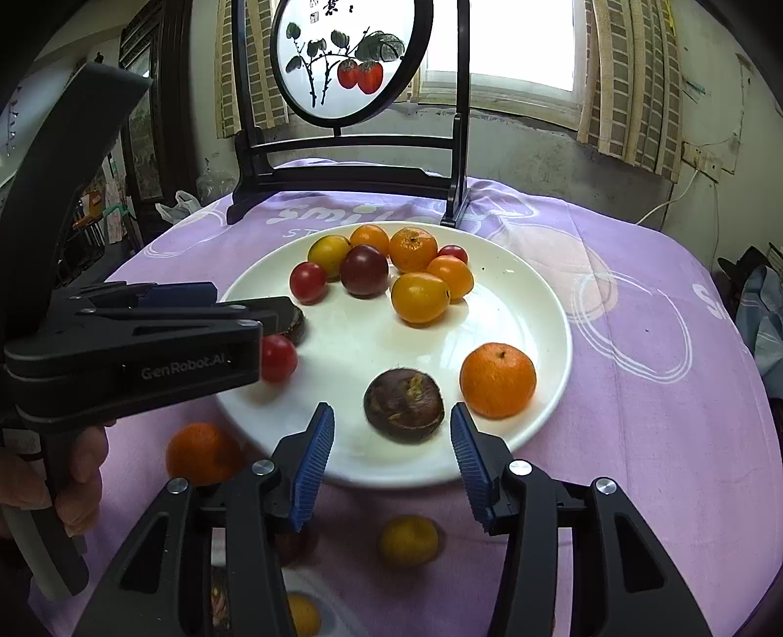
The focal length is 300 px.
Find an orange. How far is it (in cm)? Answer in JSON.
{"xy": [498, 380], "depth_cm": 14.7}
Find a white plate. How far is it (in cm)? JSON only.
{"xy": [514, 314], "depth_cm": 22.6}
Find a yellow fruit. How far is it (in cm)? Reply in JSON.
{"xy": [409, 542], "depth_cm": 10.7}
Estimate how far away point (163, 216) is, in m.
0.882
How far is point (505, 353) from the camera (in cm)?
15.3
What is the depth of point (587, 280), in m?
0.257
